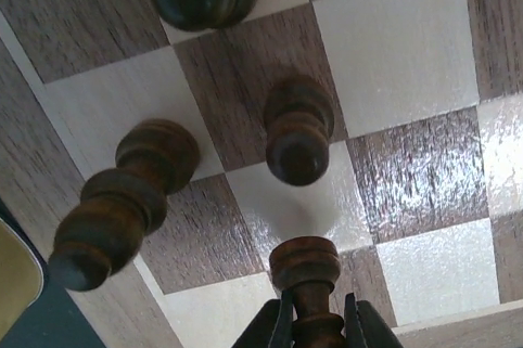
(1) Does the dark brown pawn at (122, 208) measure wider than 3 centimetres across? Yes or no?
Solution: No
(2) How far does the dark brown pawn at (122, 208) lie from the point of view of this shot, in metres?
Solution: It's 0.068 metres away.
